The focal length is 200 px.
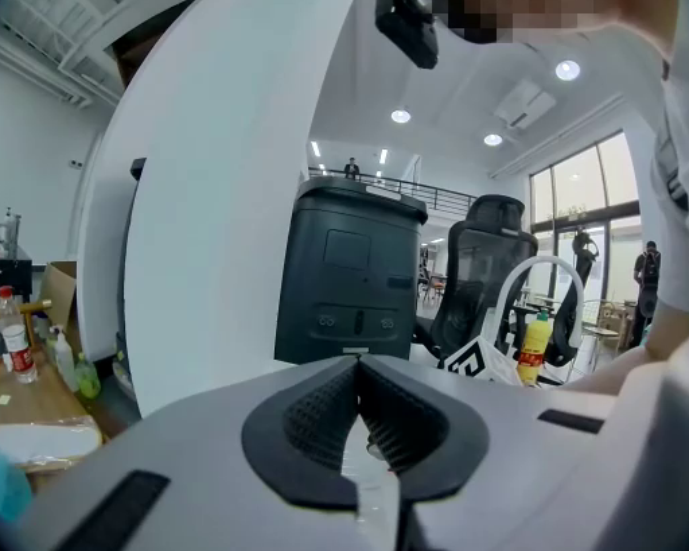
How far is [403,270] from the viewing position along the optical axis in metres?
0.734

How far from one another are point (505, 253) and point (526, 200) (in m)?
6.126

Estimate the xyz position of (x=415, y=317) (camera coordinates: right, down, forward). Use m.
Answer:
(0.286, 0.173, 0.792)

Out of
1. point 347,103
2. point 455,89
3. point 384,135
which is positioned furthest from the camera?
point 384,135

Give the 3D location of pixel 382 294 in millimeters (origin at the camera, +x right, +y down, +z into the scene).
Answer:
(137, 68, 716)

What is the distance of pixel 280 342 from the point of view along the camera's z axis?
683 millimetres

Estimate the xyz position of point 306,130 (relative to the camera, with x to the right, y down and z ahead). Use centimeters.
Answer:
(-9.6, -34.6, 41.3)

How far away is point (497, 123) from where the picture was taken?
3451 mm

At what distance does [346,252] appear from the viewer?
670mm

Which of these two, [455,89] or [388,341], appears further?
[455,89]

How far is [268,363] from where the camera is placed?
448mm

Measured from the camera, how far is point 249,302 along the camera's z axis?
1.147 feet

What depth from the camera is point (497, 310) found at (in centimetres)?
33.5

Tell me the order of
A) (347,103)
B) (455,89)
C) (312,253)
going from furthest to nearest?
(347,103) > (455,89) > (312,253)

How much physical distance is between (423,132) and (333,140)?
2.629 meters

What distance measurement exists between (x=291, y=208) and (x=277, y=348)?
0.487 metres

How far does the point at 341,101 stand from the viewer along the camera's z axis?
413.2cm

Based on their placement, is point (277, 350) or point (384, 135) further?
point (384, 135)

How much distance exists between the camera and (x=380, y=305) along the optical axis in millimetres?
717

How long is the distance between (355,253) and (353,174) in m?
5.163

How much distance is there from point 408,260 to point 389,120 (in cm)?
557.0

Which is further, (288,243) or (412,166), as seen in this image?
(412,166)

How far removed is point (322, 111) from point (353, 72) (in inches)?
56.79
